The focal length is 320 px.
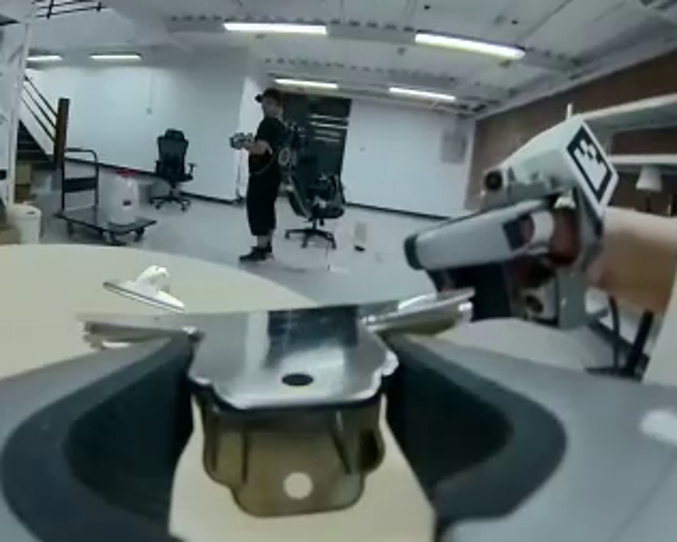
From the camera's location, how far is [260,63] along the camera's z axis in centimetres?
409.8

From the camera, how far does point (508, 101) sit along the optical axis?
4.286 meters

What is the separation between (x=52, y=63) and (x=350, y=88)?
5.542 m

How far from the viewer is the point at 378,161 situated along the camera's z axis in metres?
4.766

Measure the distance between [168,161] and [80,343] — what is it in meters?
4.429

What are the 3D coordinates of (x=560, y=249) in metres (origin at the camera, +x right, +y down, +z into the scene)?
(0.181, -0.009, 0.250)

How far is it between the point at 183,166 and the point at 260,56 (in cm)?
206.2

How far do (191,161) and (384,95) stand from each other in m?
3.173

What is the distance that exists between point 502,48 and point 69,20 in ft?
21.161

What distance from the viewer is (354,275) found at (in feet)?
10.349

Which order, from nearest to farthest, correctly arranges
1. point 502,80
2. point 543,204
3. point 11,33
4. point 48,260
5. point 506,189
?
point 543,204
point 506,189
point 48,260
point 11,33
point 502,80

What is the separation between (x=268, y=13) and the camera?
308.4 centimetres

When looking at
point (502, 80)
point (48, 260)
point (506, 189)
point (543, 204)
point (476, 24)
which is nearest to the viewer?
point (543, 204)

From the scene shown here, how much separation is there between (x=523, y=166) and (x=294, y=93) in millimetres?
4908

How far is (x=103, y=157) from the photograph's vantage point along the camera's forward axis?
433.5 centimetres

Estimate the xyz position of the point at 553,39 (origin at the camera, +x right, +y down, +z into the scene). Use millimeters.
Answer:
(2681, -2465, 2901)

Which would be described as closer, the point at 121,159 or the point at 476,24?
the point at 476,24

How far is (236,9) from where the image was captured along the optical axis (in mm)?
2965

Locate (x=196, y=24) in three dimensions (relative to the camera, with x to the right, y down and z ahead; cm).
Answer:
(-186.4, -327.4, 321.5)

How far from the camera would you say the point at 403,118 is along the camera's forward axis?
453.0 cm

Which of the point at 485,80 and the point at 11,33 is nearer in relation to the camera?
the point at 11,33

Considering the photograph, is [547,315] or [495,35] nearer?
[547,315]

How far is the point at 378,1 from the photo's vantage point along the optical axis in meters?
2.647
